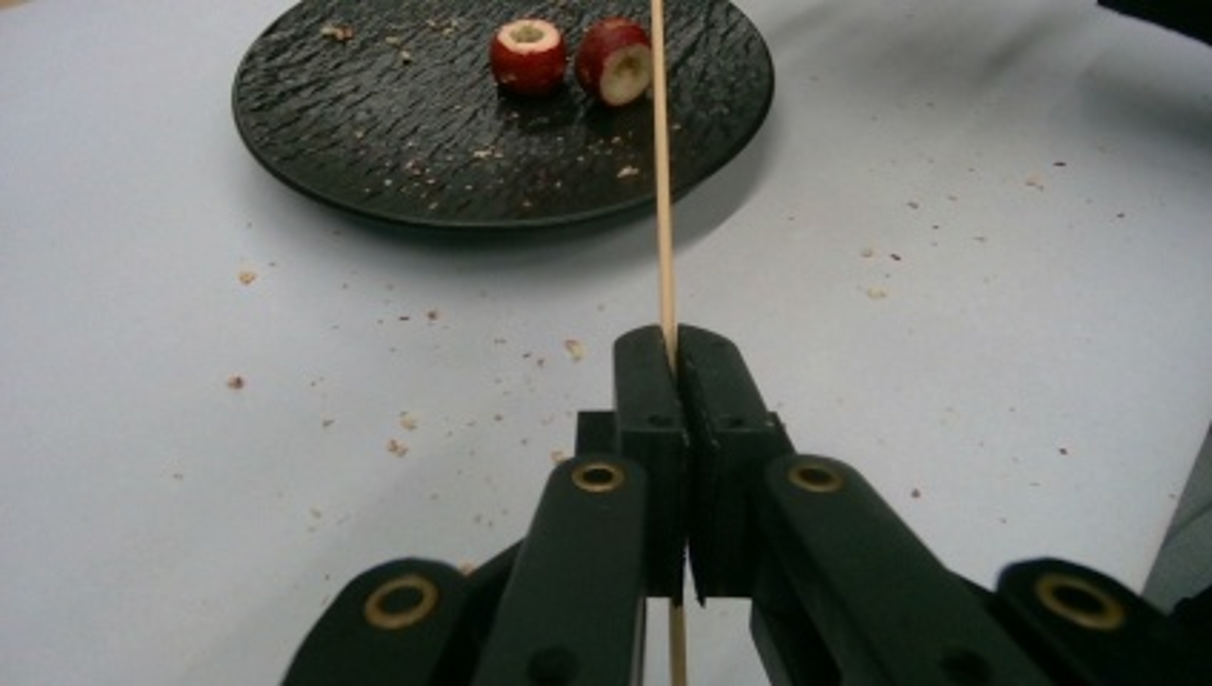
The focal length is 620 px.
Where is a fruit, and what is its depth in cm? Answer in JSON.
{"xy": [527, 55], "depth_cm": 23.9}
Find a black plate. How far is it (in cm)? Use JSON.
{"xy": [390, 132], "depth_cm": 23.2}
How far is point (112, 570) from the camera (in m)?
0.145
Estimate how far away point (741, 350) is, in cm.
18.7
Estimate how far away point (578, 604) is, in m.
0.052
